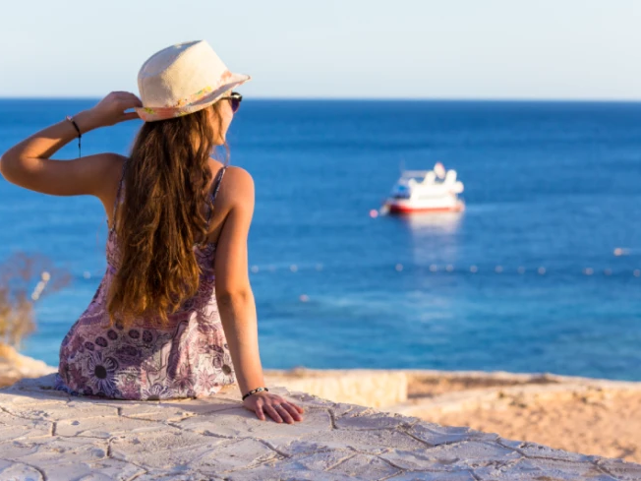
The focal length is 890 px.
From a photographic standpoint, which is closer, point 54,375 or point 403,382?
point 54,375

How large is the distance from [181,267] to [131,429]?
531mm

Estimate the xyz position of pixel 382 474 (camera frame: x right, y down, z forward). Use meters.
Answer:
(0.17, 0.64, 2.45)

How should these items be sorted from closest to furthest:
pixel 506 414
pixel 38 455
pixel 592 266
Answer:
pixel 38 455
pixel 506 414
pixel 592 266

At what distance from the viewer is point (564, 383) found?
9329 millimetres

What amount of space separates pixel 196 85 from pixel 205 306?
2.52ft

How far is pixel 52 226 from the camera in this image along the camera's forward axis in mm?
37650

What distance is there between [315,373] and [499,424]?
8.85 ft

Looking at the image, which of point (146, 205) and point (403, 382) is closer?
point (146, 205)

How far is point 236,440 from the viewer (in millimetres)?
2691

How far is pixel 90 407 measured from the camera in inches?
117

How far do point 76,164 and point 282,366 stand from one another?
15112 millimetres

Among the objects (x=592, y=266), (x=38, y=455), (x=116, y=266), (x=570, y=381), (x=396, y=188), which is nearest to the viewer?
(x=38, y=455)

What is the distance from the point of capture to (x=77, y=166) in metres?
2.86

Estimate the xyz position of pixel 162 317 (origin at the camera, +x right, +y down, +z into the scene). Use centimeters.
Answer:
(-53, 26, 296)

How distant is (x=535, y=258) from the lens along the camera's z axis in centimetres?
3110

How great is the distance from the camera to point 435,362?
1868cm

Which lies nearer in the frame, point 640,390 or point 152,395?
point 152,395

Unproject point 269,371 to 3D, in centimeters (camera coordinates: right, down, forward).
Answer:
(-58, 149, 1015)

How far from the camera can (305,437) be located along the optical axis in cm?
276

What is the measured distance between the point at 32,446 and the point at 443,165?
232 ft

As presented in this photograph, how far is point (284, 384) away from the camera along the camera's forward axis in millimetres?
7694

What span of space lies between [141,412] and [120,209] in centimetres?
68
